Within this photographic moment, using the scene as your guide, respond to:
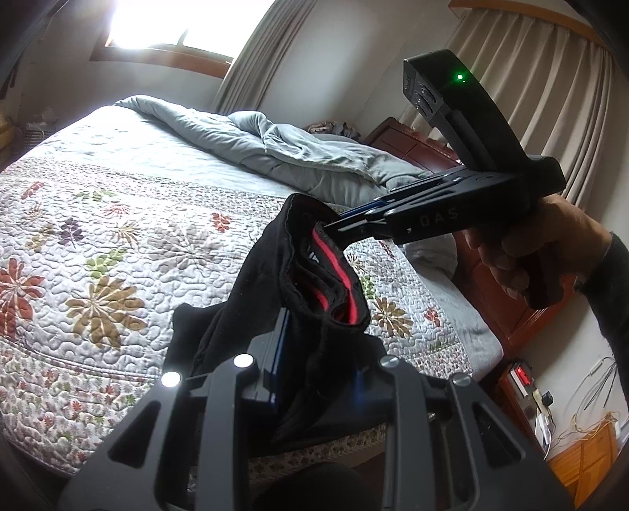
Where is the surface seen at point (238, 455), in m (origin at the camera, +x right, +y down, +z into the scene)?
(-0.018, 0.046, 0.040)

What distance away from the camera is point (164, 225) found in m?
0.466

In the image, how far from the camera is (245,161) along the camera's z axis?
3.215 feet

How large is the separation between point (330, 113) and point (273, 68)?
0.730m

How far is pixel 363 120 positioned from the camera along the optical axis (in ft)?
6.636

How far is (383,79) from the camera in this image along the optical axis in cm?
185.5

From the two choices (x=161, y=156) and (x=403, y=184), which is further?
(x=403, y=184)

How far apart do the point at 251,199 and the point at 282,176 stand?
0.285 meters

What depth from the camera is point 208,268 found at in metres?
0.435

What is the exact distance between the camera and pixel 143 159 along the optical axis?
662 millimetres

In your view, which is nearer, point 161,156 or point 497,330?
point 161,156

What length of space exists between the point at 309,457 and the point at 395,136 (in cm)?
193.7

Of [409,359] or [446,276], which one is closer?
[409,359]

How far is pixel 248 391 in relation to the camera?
68mm

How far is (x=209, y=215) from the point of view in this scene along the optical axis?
1.914 ft

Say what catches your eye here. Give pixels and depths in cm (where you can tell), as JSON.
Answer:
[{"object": "wooden nightstand", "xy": [515, 400]}, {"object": "crumpled grey duvet", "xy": [307, 157], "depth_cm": 97.7}]

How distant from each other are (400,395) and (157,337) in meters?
0.343

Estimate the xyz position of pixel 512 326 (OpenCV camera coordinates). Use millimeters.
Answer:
(868, 305, 777)
